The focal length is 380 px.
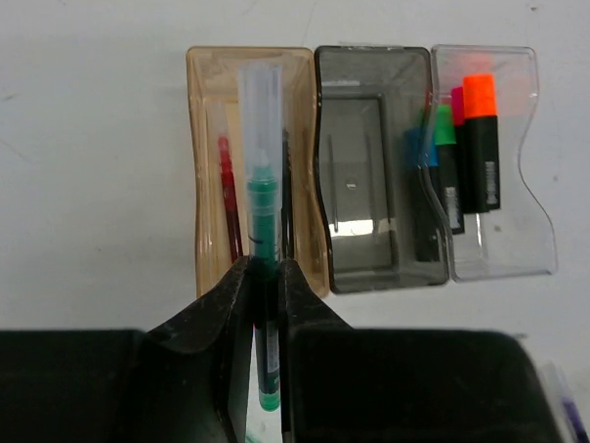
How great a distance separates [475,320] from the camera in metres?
0.321

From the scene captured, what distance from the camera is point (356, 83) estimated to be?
301 mm

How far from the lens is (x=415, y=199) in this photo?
0.968ft

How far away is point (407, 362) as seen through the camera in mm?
32

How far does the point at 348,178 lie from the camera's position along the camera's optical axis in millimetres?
312

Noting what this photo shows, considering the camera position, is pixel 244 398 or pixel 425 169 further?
pixel 425 169

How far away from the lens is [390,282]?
0.280 metres

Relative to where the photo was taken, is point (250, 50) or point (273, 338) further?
point (250, 50)

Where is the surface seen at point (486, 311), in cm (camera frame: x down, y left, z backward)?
(7.5, -16.1, -32.4)

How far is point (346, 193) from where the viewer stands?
1.019ft

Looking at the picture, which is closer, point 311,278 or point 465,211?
point 311,278

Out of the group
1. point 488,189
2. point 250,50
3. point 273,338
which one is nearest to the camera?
point 273,338

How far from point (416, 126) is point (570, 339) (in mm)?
231

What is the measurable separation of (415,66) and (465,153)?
0.083 metres

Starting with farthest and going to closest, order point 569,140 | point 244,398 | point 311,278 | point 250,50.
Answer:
point 569,140 → point 311,278 → point 250,50 → point 244,398

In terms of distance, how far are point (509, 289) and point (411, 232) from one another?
0.105m

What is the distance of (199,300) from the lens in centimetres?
9.8

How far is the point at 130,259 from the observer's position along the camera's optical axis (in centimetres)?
27.9

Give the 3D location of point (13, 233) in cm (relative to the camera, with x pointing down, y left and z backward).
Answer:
(0.8, 20.3, -26.7)

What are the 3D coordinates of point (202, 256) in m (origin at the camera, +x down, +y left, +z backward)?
(0.023, 0.061, -0.251)

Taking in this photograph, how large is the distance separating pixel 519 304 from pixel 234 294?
31.1 cm

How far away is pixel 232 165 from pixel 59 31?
166 mm

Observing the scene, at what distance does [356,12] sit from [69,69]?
9.23 inches
